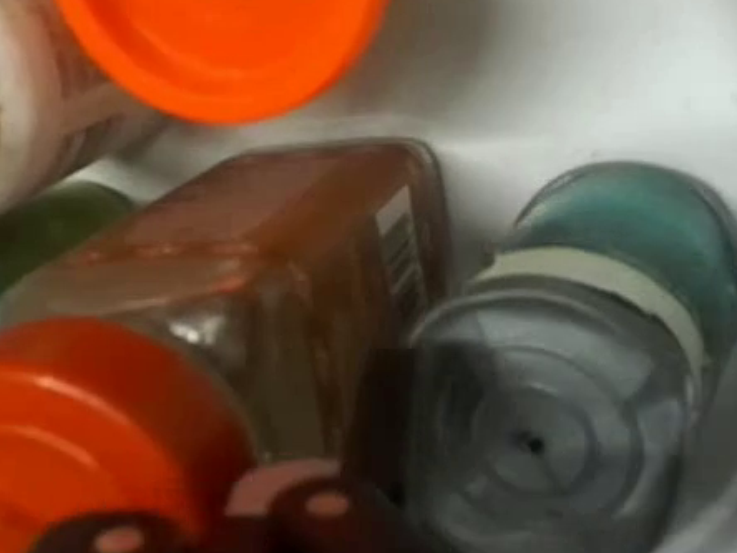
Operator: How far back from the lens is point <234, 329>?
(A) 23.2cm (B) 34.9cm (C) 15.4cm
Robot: C
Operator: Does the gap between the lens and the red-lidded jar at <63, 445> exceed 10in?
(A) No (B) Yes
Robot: A
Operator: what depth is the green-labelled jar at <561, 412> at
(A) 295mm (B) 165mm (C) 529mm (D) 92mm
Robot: B
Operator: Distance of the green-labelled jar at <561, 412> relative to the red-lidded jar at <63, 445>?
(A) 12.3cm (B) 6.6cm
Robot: B
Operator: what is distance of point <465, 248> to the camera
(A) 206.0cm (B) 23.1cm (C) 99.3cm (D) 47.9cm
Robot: B
